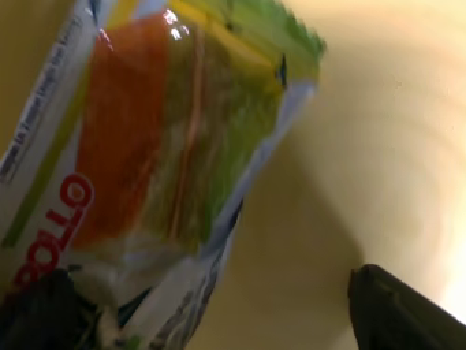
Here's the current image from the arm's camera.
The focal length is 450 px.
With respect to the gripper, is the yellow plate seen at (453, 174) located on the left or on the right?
Right
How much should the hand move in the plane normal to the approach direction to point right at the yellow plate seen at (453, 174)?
51 millimetres to the right and 25 millimetres up
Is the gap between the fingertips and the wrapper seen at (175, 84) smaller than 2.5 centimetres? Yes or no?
No
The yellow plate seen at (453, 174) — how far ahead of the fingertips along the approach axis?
Roughly 8 millimetres
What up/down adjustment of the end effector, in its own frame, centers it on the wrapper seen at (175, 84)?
42 millimetres up
